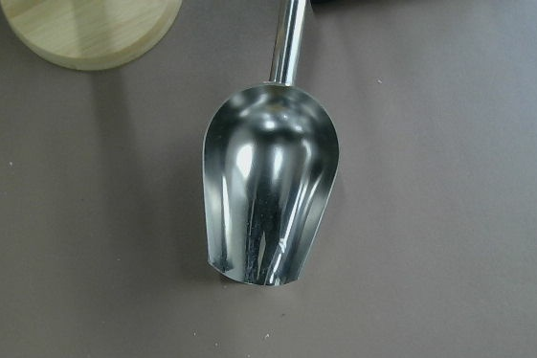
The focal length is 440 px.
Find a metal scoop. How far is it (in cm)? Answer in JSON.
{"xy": [272, 145], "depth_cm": 31.9}
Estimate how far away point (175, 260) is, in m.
0.348
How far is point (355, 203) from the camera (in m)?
0.350
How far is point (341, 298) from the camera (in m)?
0.346
